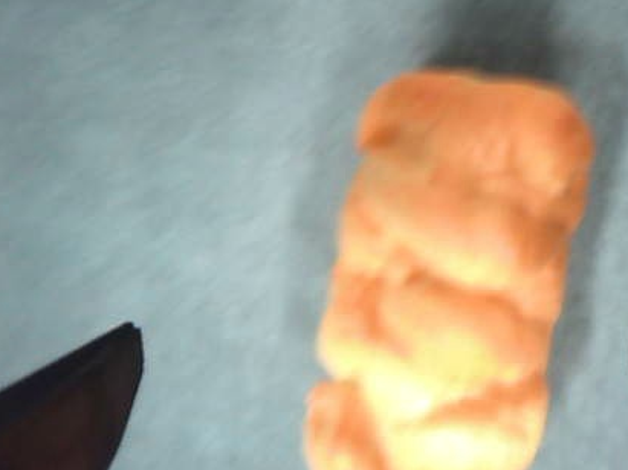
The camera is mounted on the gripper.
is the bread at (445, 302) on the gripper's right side yep
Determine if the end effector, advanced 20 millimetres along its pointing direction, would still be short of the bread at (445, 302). yep
